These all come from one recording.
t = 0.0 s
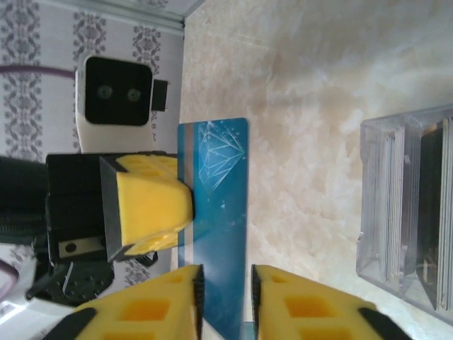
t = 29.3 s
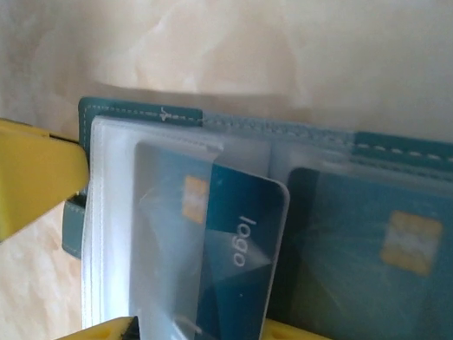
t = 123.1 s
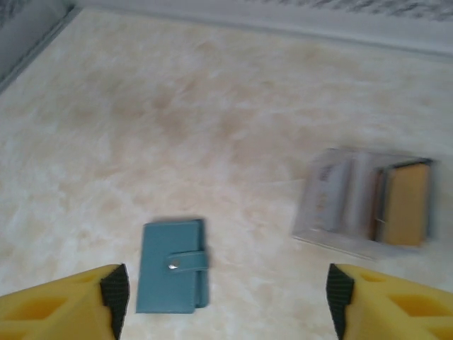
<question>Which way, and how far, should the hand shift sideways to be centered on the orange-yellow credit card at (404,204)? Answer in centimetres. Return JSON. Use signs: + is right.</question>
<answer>{"right_cm": 17.4}</answer>
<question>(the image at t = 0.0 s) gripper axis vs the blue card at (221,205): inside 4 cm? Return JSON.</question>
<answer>{"value": true}</answer>
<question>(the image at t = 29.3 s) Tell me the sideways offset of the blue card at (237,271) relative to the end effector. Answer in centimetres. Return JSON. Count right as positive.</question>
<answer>{"right_cm": 1.0}</answer>
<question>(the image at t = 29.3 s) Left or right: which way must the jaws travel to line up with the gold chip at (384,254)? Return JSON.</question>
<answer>{"value": "right"}</answer>
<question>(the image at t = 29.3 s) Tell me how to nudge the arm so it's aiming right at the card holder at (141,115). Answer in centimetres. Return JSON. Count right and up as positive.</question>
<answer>{"right_cm": -1.6, "up_cm": 5.0}</answer>
